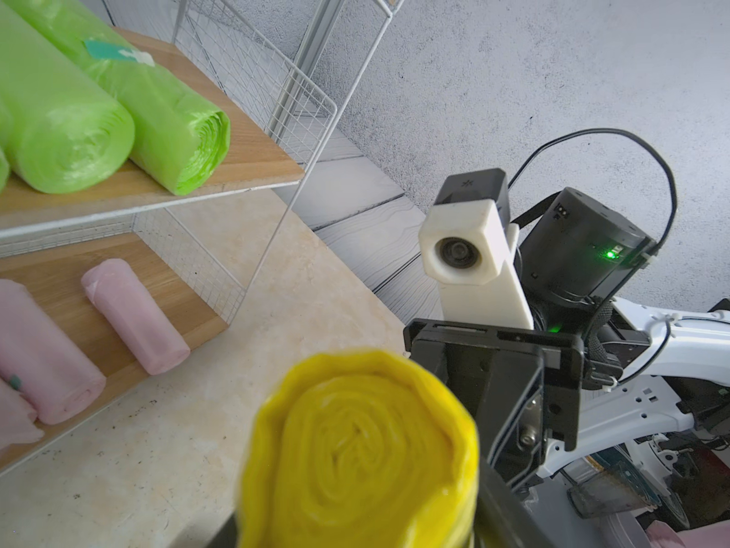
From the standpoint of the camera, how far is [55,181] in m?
0.143

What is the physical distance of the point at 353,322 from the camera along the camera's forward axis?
25.03 inches

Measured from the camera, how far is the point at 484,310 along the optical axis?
164mm

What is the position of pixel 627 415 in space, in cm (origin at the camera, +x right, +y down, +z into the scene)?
(32.5, 16.3, 36.5)

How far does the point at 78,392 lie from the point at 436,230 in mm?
321

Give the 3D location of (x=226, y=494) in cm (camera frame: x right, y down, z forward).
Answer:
(-14.5, 21.8, 31.5)

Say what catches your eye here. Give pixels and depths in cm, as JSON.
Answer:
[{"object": "pink rolls", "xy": [16, 347], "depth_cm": 25.5}]

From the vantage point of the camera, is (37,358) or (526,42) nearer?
(37,358)

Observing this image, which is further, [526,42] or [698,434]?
[526,42]

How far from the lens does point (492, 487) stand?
6.1 cm

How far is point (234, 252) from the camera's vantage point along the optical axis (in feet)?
1.823

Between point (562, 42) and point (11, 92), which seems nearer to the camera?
point (11, 92)

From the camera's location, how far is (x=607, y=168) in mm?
560

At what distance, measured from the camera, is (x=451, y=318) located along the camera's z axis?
0.183m

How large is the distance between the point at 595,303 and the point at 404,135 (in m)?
0.563

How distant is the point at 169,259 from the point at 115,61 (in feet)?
1.104

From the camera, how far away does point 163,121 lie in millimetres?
167

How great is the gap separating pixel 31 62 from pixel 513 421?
24.3 cm
